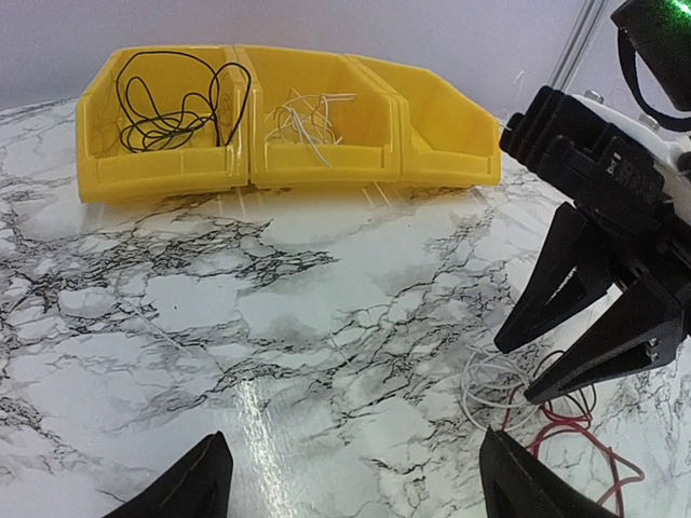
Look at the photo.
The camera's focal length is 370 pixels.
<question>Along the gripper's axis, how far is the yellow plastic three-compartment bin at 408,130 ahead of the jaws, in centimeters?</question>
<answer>24.1cm</answer>
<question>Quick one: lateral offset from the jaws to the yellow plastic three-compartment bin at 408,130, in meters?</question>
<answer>0.045m to the right</answer>
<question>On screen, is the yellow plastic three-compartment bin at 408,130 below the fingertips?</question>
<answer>no</answer>
